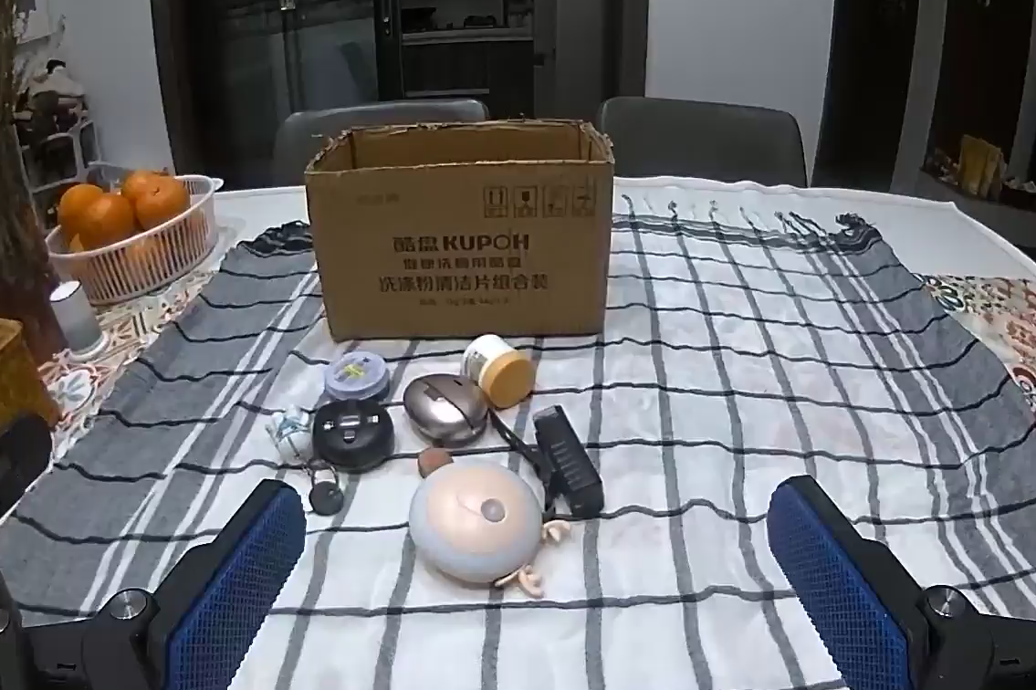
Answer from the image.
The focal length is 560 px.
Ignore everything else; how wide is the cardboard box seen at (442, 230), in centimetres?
22.7
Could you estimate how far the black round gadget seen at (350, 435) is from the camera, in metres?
0.337
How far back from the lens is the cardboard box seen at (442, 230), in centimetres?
41.0
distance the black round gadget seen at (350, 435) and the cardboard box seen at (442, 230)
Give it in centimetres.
16.4
